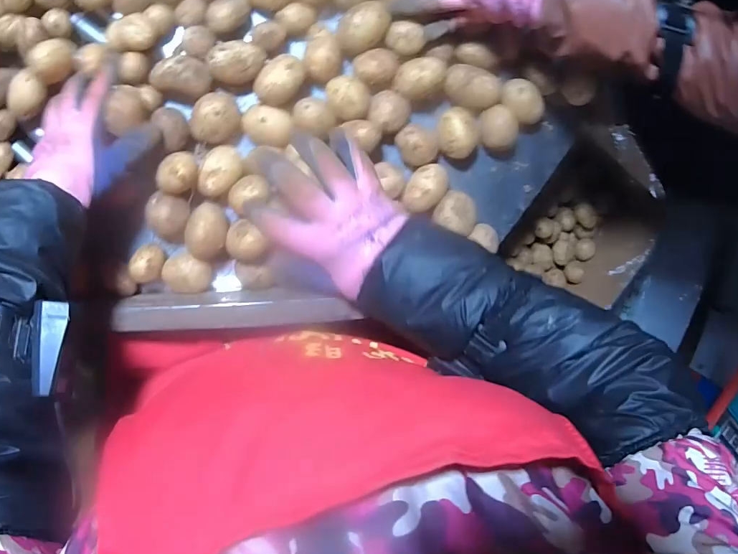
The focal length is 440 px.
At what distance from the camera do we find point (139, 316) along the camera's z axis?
39.4 cm

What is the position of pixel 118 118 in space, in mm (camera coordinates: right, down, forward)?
(-216, -138, 323)

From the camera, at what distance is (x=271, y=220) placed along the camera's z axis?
38.5 cm

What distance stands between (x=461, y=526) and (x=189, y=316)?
347mm

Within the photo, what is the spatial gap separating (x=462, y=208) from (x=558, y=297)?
0.165 m

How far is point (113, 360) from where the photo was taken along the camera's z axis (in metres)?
0.432

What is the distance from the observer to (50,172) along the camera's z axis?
11.25 inches

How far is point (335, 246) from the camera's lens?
366 millimetres

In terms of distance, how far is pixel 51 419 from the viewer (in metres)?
0.236

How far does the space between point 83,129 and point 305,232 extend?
22.0 centimetres

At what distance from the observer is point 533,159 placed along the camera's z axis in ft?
1.590

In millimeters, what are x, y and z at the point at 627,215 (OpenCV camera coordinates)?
(527, -116, 780)

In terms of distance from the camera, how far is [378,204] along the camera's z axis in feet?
1.217

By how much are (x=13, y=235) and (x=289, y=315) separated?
0.261 metres

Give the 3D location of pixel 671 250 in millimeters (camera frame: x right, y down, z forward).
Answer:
(741, -54, 891)

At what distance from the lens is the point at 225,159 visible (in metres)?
0.388

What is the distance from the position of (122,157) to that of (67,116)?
7.7 centimetres
